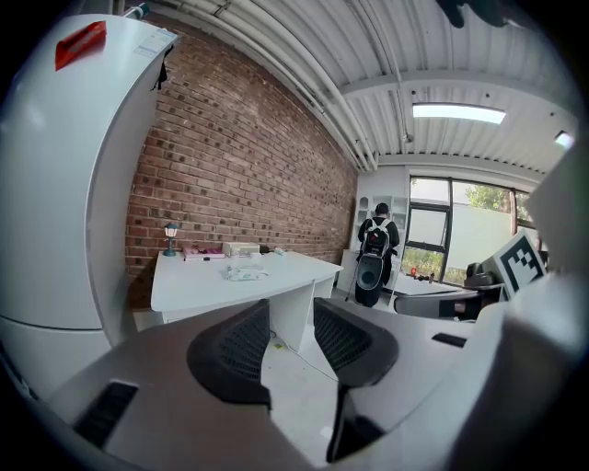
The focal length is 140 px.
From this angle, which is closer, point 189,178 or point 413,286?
point 189,178

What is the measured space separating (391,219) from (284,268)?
242.9 cm

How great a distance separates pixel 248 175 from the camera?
1.025m

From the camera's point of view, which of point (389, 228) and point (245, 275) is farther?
point (389, 228)

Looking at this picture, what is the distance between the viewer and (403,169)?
2350 millimetres

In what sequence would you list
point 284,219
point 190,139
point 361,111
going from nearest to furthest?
1. point 190,139
2. point 284,219
3. point 361,111

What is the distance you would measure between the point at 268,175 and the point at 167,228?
883 mm

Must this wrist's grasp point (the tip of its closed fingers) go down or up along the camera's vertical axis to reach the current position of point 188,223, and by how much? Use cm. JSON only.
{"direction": "up", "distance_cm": 11.6}

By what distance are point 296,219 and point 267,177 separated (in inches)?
22.74

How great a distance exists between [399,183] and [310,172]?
2.185m

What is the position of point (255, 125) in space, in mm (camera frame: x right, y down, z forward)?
(-319, -902, 971)

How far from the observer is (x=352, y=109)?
1500 millimetres

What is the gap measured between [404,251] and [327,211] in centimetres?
207.1

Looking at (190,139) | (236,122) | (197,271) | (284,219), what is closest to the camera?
(197,271)

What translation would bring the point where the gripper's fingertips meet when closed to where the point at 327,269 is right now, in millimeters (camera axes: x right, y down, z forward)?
(237, 216, 862)

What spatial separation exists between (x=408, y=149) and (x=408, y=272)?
2.577m

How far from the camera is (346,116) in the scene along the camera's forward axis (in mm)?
1524

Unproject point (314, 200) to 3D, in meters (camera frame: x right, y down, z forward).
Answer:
(0.269, -0.426, 1.754)

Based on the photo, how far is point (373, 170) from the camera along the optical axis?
2.679 meters

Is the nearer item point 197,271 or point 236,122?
point 197,271

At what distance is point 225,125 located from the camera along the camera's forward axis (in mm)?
803

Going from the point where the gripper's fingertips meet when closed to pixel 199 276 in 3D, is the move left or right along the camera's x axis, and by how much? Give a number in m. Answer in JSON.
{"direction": "left", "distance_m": 0.402}

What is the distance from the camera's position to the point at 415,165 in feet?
7.138

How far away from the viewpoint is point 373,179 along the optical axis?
2731 millimetres

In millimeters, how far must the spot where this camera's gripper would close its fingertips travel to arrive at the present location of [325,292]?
1134

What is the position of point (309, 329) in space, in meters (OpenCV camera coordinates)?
(0.153, 0.913, 1.146)

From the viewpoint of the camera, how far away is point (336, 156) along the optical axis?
206.2 cm
